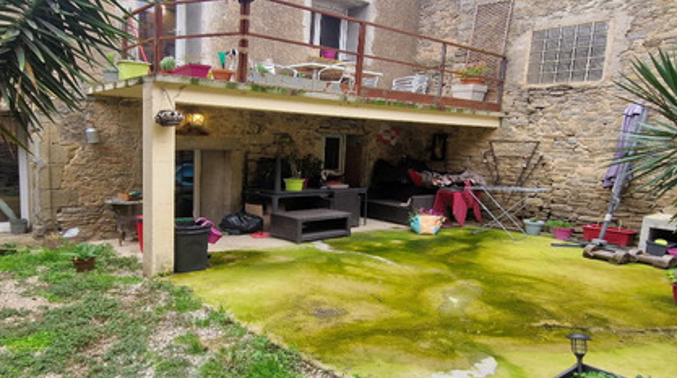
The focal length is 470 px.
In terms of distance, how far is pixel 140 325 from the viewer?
169 inches

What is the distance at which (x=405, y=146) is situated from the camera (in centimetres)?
1161

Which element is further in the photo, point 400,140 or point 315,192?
point 400,140

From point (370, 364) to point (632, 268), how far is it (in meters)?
5.19

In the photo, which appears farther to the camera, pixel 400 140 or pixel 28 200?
pixel 400 140

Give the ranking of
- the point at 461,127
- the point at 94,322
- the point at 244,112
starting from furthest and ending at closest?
the point at 461,127
the point at 244,112
the point at 94,322

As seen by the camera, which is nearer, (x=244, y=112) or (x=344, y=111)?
(x=344, y=111)

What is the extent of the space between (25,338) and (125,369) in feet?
3.69

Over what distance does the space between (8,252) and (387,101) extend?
594cm

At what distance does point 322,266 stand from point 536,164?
18.5ft

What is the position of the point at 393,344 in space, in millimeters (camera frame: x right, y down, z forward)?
(469, 1337, 4130)

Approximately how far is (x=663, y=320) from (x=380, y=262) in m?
3.30

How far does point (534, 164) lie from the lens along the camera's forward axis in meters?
9.77

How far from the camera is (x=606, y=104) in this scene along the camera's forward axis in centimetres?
886

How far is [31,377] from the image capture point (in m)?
3.38

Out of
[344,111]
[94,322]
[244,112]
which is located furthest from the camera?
[244,112]

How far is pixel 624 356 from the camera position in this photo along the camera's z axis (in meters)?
4.05

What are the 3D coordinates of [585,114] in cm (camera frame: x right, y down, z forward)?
(468, -143, 912)

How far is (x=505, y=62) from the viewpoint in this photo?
10.1 metres

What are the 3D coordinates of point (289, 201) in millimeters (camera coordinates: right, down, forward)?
(-915, 229, 8784)

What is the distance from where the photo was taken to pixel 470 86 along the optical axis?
9.78 metres

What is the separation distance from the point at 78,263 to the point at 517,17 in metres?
9.21

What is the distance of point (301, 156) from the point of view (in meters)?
9.53
